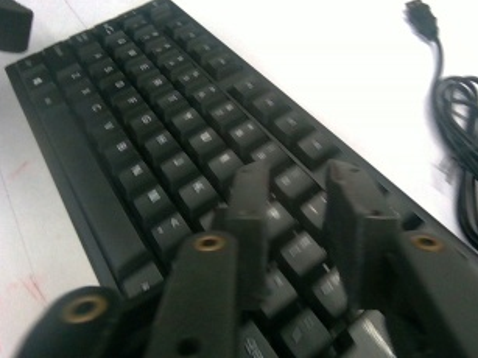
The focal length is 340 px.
Between the space bar at [112, 229] and the keyboard at [154, 112], the one lying at greater depth is the keyboard.
Width-wise, the space bar at [112, 229] comes in at 1.6 centimetres.
